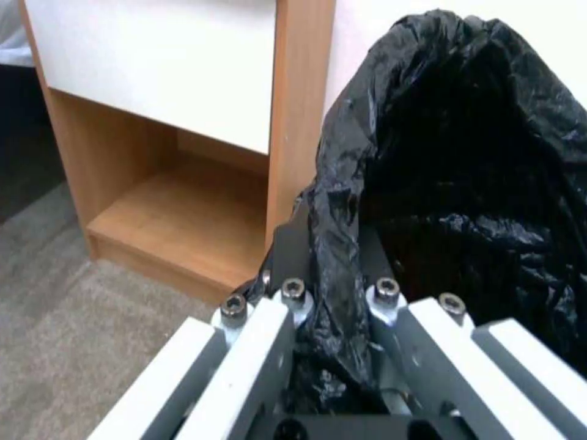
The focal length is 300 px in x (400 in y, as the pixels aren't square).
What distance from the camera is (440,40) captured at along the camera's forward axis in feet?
0.439

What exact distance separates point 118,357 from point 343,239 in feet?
1.689

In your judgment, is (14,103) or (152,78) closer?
(152,78)

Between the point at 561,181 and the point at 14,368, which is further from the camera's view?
the point at 14,368

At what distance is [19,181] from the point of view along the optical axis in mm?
737

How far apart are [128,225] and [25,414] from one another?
10.53 inches

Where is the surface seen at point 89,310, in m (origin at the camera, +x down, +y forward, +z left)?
(0.123, 0.532, 0.368)

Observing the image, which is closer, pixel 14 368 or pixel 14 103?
pixel 14 368

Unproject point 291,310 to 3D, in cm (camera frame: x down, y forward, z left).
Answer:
(2.2, 9.8, 0.1)

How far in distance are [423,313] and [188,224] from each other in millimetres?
584

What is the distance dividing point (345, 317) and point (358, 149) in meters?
0.049

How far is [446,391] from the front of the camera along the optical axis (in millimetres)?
72

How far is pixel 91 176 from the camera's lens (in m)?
0.559

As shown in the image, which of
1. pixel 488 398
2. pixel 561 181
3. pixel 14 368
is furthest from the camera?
pixel 14 368

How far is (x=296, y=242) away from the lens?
119 mm

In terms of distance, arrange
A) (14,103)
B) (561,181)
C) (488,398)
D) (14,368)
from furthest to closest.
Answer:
(14,103) → (14,368) → (561,181) → (488,398)

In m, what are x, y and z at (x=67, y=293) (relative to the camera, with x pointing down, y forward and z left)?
(0.103, 0.550, 0.423)

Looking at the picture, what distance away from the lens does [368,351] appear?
9.1 centimetres

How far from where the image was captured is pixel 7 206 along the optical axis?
679 millimetres

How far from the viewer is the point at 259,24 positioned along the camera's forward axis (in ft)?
1.034

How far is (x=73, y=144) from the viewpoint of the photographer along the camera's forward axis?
1.672 feet

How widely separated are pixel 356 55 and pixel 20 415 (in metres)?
0.719

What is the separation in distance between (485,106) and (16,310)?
706 mm
